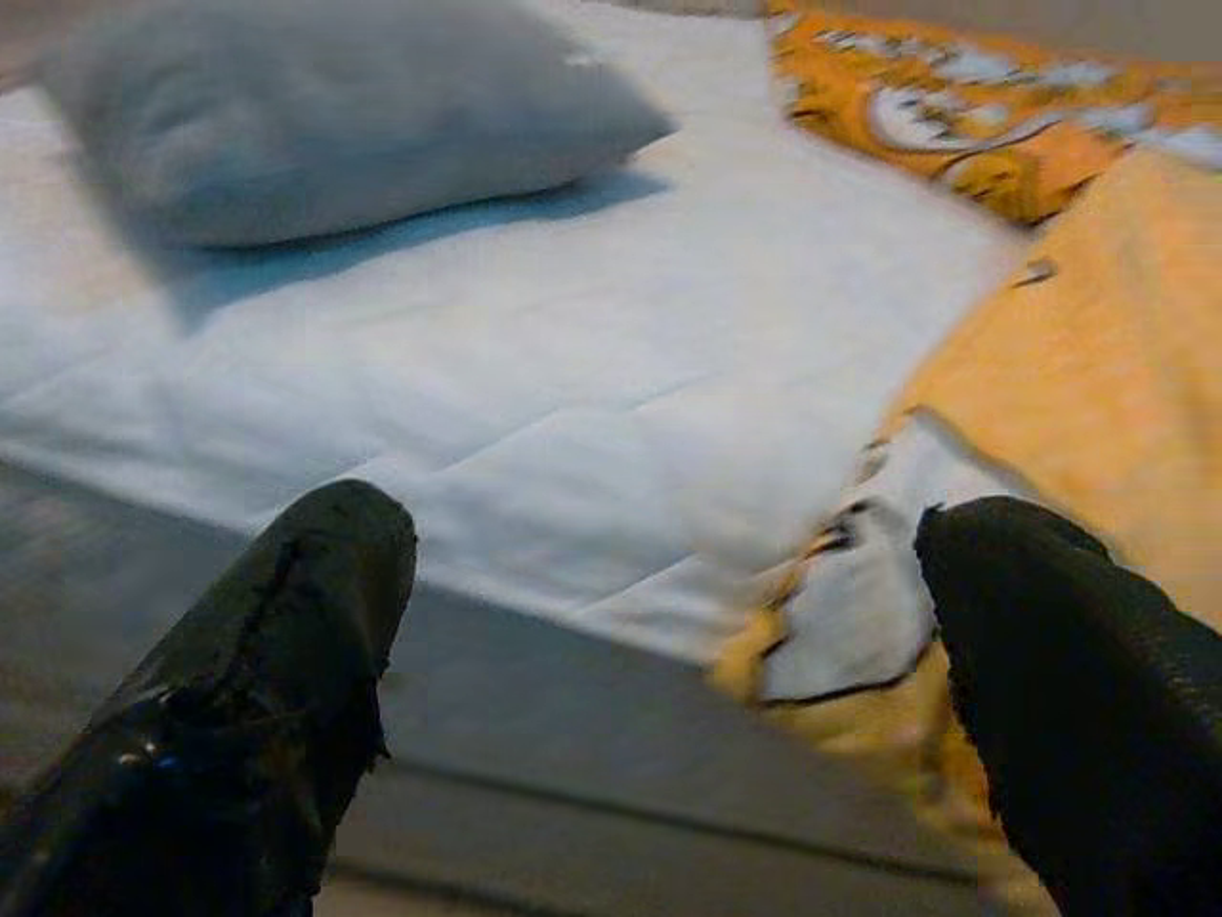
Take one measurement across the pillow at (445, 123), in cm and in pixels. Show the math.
Physical size ≈ 37.5 cm
Edges: (69, 123), (669, 123)
Size in the image = 669 − 69 = 600 px
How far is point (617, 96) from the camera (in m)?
0.54
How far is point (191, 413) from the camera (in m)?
0.40
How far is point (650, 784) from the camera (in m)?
0.49
